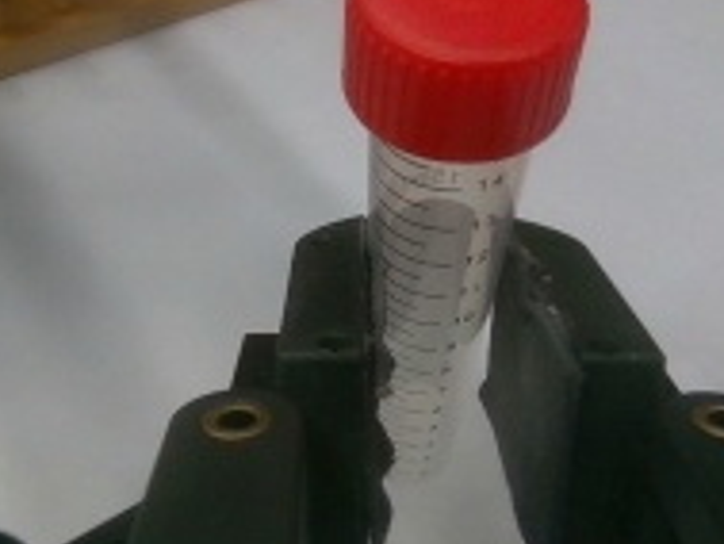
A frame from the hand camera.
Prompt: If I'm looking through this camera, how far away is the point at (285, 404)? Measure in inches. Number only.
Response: 2.8

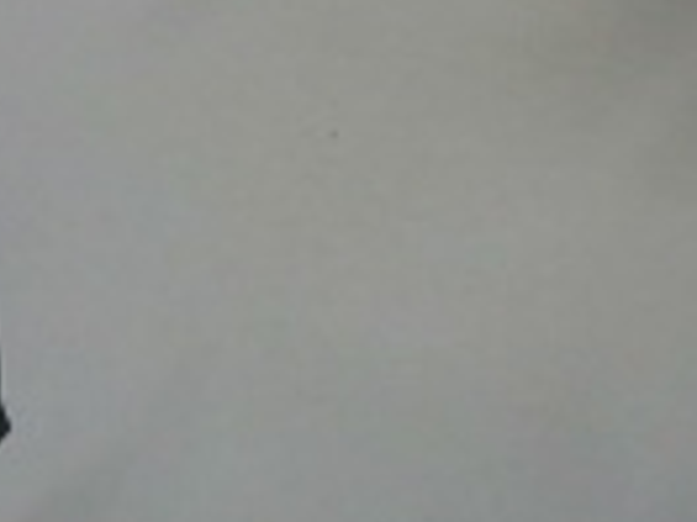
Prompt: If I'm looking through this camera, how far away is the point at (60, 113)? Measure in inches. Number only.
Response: 10.7

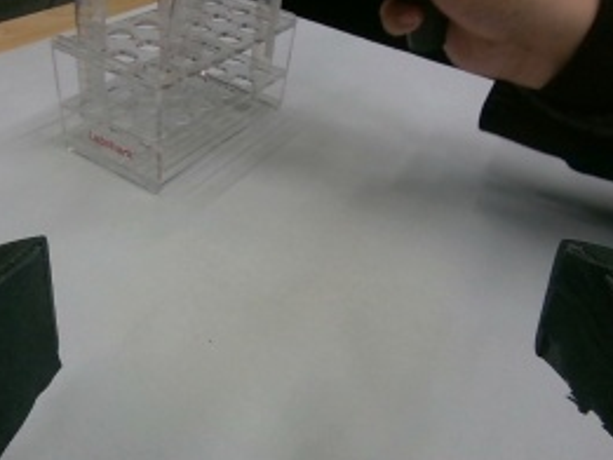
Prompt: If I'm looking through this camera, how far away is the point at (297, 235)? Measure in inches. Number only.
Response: 11.8

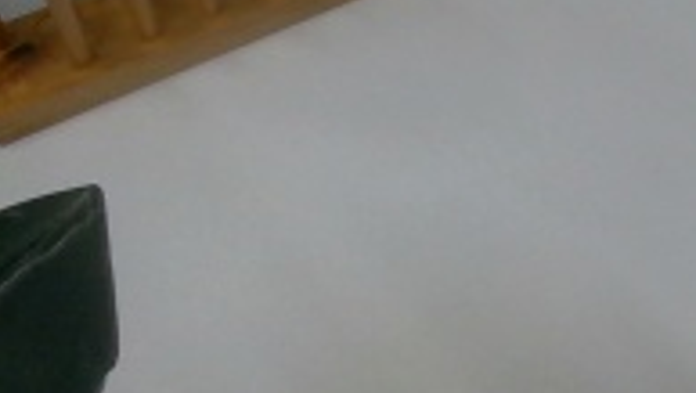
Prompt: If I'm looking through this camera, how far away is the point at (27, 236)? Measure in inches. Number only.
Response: 3.0

